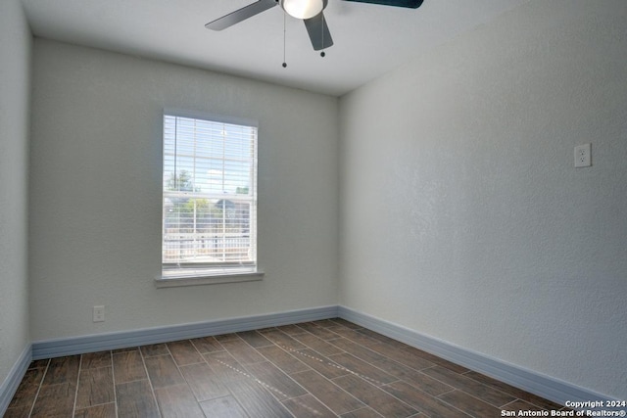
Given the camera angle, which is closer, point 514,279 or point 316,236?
point 514,279

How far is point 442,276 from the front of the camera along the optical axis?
10.1ft

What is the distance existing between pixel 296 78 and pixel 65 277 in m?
2.71

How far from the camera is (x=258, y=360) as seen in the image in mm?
2961

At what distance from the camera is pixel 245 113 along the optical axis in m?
3.84

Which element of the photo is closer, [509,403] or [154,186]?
[509,403]

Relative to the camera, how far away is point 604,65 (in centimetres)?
214

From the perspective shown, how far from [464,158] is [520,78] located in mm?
648

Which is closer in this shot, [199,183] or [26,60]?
[26,60]

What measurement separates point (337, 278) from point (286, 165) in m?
1.40

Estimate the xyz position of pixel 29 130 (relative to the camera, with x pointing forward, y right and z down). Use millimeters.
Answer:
(2922, -2157, -596)

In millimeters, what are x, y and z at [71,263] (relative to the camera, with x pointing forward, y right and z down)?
(3062, -1933, 437)

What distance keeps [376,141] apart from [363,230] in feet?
3.01

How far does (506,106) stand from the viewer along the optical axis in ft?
8.64

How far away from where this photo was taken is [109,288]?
320 centimetres

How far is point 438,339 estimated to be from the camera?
10.2ft

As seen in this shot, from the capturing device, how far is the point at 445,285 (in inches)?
120

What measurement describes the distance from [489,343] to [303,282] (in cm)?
197

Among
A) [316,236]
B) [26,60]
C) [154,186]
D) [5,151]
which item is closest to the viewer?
[5,151]

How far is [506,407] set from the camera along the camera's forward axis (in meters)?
2.22

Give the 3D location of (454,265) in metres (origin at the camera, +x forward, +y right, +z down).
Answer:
(2.98, 1.09, 0.44)

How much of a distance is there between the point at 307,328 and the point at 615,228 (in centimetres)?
269

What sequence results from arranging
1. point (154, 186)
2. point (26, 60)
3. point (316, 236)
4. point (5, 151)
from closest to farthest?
point (5, 151) < point (26, 60) < point (154, 186) < point (316, 236)
